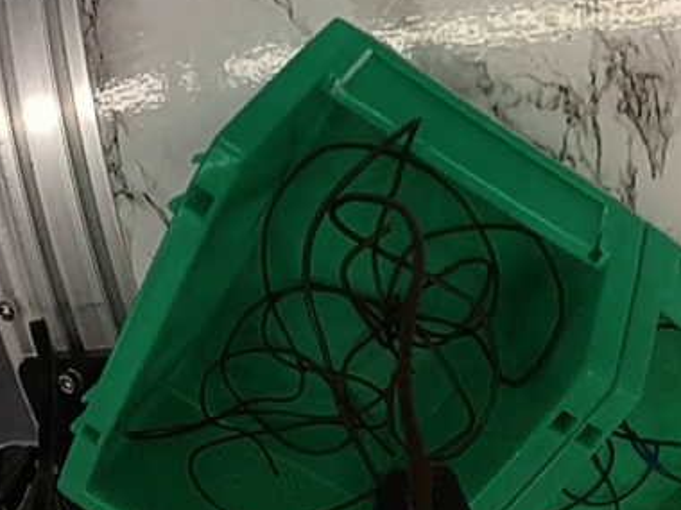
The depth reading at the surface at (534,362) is 178 mm.
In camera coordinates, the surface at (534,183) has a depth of 177 mm.
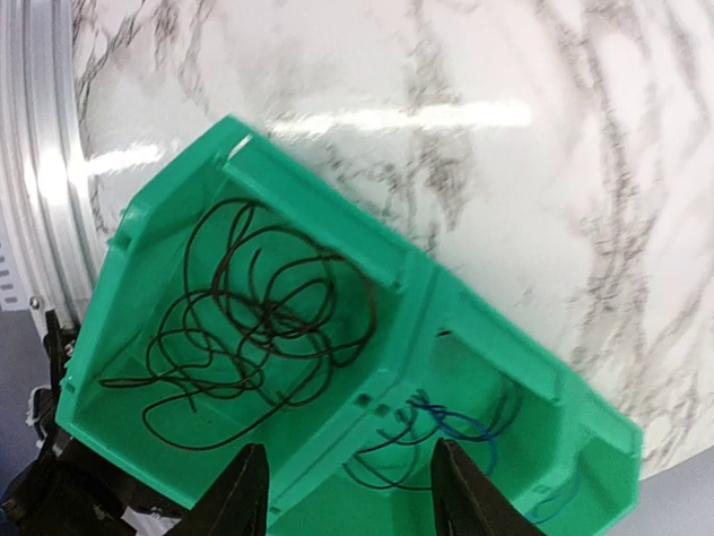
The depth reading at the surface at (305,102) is 187 mm.
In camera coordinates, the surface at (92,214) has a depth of 201 mm.
